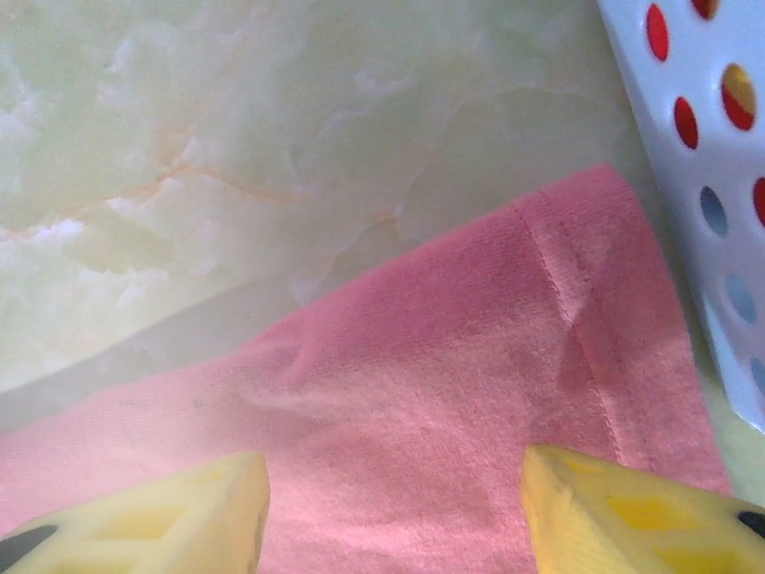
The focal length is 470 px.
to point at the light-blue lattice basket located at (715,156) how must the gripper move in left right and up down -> Right 0.047m, up 0.061m
